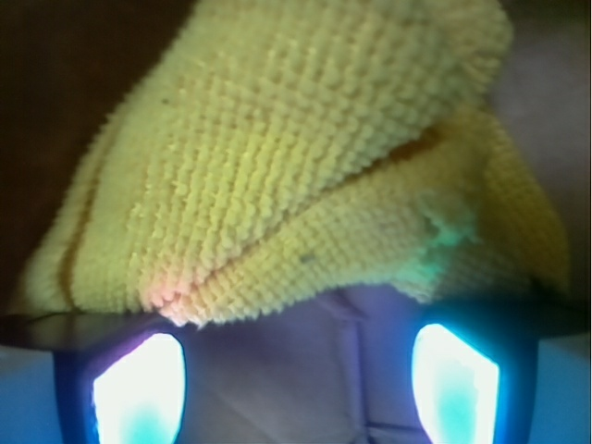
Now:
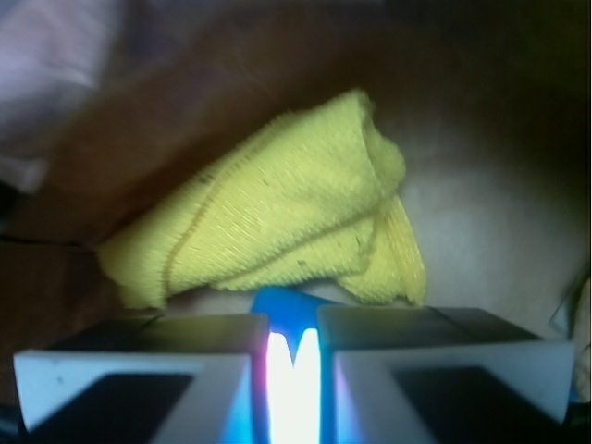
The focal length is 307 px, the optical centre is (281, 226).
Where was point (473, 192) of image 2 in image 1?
[564, 60]
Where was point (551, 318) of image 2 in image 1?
out of view
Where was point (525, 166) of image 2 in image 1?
out of view
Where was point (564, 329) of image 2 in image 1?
out of view
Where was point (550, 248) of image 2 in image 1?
out of view
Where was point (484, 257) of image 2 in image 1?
out of view
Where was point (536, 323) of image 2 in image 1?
out of view
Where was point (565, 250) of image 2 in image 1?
out of view
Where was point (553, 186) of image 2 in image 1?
out of view
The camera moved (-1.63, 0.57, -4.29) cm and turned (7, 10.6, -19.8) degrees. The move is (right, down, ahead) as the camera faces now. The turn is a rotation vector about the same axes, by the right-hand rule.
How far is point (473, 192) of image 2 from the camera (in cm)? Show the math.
Match in image 1: (564, 60)
Lens distortion: too large to triangulate
Depth ≈ 11.7 cm
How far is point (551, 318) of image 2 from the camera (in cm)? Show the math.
Match in image 1: out of view, so can't triangulate
Depth ≈ 10.4 cm
